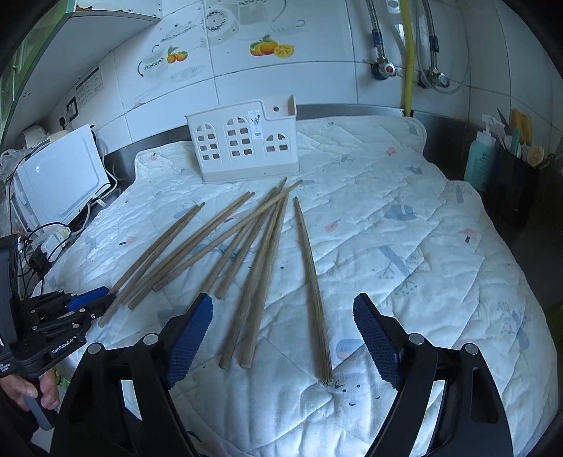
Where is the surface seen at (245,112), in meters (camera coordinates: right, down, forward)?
(-0.056, -0.205, 0.303)

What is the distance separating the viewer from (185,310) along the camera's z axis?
0.578 ft

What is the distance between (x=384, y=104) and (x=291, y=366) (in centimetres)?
53.6

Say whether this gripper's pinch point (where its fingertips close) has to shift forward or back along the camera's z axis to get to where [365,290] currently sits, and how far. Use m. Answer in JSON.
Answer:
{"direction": "forward", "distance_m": 0.040}

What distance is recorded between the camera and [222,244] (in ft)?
0.800

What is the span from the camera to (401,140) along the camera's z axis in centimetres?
40.8

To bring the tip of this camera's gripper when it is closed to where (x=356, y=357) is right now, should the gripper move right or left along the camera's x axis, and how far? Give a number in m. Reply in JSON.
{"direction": "right", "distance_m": 0.051}

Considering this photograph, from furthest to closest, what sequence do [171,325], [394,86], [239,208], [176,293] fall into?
[394,86]
[239,208]
[176,293]
[171,325]

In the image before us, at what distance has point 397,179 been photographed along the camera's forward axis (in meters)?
0.322

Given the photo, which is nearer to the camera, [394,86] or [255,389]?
[255,389]

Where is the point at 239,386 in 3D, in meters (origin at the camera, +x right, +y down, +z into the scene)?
(-0.028, 0.099, 0.119)

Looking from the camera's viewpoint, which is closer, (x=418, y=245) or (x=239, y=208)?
(x=418, y=245)

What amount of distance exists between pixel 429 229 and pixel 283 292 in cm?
18.7

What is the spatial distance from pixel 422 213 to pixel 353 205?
0.095 meters

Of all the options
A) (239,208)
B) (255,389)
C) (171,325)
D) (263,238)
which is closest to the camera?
(171,325)

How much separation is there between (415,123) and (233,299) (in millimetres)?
509

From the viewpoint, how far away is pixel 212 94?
0.429m

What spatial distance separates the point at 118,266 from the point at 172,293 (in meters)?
0.120

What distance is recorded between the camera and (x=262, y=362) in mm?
134

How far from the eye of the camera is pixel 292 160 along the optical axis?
14.18 inches

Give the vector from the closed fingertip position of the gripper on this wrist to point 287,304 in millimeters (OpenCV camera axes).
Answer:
(5, 17, 41)

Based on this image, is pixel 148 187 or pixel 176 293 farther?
pixel 148 187

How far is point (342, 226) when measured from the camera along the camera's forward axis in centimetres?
24.1

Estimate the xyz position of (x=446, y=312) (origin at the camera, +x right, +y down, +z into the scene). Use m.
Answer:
(0.137, 0.061, 0.134)

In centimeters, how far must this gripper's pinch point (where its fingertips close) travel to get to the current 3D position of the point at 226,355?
6.2

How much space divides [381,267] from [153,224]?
32.4cm

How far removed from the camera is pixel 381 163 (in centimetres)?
38.3
